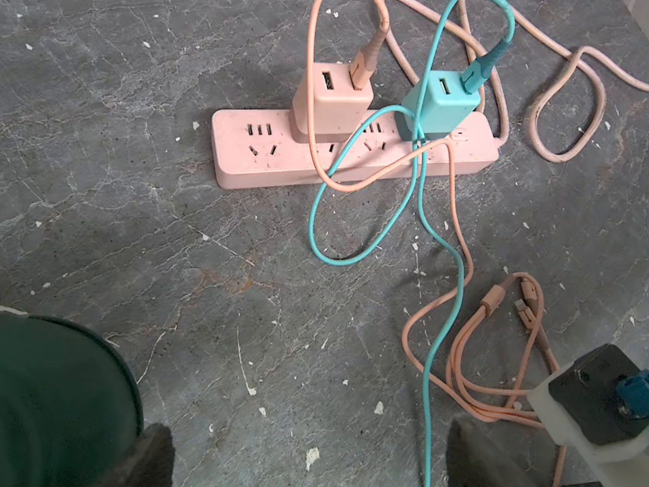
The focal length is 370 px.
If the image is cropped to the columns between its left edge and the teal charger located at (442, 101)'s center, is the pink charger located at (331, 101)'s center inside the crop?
yes

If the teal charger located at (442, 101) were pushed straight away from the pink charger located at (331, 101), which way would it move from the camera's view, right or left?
right

